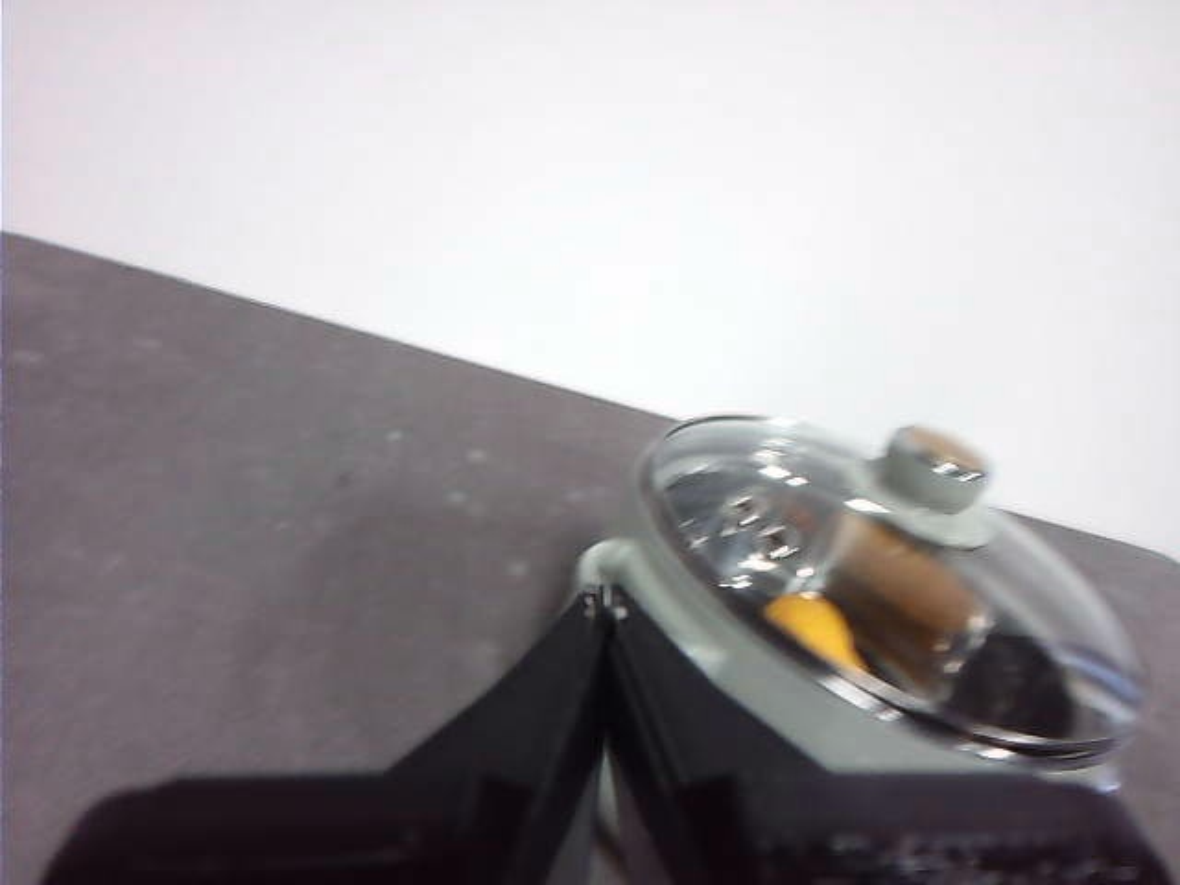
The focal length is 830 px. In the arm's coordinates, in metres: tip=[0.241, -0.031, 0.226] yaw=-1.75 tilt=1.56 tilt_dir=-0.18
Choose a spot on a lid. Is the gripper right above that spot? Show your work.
Lid: pixel (961, 603)
Spot straight below the gripper: below the picture
Error right in the picture ≈ 0.234 m
Error up in the picture ≈ 0.269 m
Picture right, in the arm's axes = (cos(yaw), sin(yaw)) = (cos(-1.75), sin(-1.75)) = (-0.178, -0.984)
Picture up, in the arm's axes = (-sin(yaw), cos(yaw)) = (0.984, -0.178)
Move = error right * picture right + error up * picture up = 0.234 * (-0.178, -0.984) + 0.269 * (0.984, -0.178) = (0.223, -0.278) m
New position = tip + move = (0.241, -0.031) + (0.223, -0.278) = (0.464, -0.309) m
Distance to move = sqrt(0.223^2 + (-0.278)^2) = 0.356 m
Lined up (within 0.02 m)? 0.356 >= 0.02, so no
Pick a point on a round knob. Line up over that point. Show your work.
Round knob: pixel (928, 465)
Spot straight below the gripper: below the picture
Error right in the picture ≈ 0.154 m
Error up in the picture ≈ 0.221 m
Picture right, in the arm's axes = (cos(yaw), sin(yaw)) = (cos(-1.75), sin(-1.75)) = (-0.178, -0.984)
Picture up, in the arm's axes = (-sin(yaw), cos(yaw)) = (0.984, -0.178)
Move = error right * picture right + error up * picture up = 0.154 * (-0.178, -0.984) + 0.221 * (0.984, -0.178) = (0.190, -0.191) m
New position = tip + move = (0.241, -0.031) + (0.190, -0.191) = (0.431, -0.222) m
Distance to move = sqrt(0.190^2 + (-0.191)^2) = 0.269 m
Already lined up (within 0.02 m)? 0.269 >= 0.02, so no
